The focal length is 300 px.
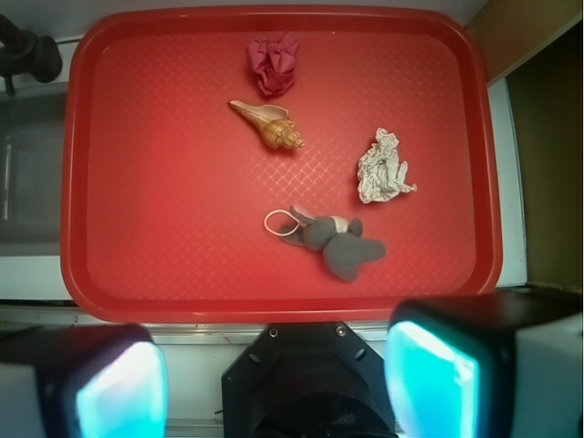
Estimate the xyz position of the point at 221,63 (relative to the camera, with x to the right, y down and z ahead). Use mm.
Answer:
(-56, -159, 293)

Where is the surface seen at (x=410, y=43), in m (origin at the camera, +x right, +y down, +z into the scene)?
(0.137, -0.186, 0.298)

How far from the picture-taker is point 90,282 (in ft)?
0.889

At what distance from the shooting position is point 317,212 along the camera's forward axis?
0.927ft

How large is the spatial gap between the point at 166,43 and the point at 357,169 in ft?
0.752

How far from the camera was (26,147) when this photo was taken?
0.945 ft

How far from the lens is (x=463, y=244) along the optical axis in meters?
0.283

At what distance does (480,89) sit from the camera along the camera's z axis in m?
0.279

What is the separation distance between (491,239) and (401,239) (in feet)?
0.278

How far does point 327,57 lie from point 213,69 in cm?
11.4

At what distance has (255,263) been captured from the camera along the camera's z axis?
278 millimetres

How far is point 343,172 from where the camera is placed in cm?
28.6

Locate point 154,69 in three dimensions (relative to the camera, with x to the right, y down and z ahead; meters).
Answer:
(-0.122, -0.153, 0.291)

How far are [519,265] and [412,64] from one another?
23.3 centimetres

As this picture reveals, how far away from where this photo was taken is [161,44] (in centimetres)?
29.3

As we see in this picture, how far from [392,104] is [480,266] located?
179 millimetres

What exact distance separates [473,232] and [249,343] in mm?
239

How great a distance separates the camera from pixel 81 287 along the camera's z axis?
0.861ft
